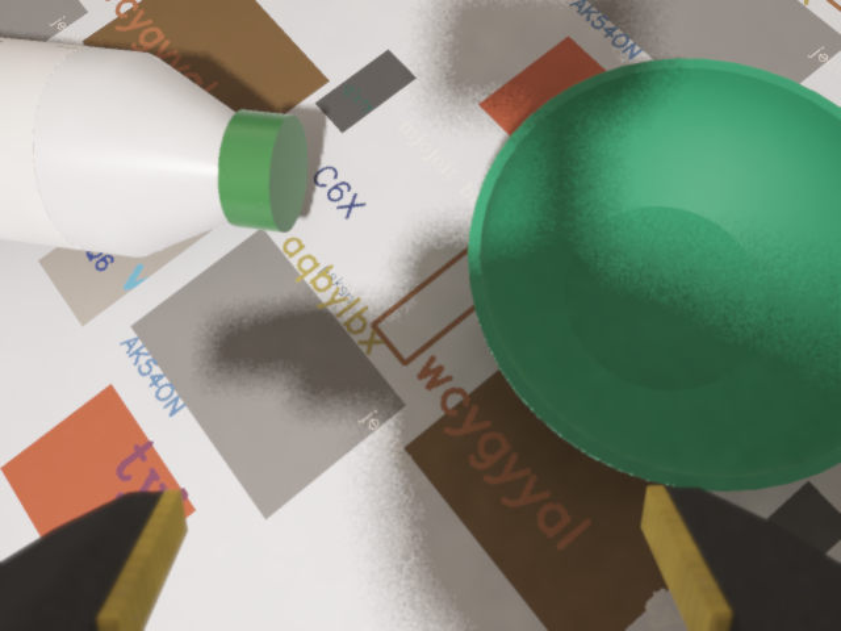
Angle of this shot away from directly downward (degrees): 17 deg
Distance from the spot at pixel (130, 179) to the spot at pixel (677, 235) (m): 0.142m
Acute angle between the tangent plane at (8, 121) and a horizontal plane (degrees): 15 deg
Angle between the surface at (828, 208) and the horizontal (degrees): 52 deg
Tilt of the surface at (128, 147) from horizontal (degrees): 35 deg
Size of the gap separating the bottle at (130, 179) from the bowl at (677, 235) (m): 0.049m
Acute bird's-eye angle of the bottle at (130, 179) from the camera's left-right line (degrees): 9 deg
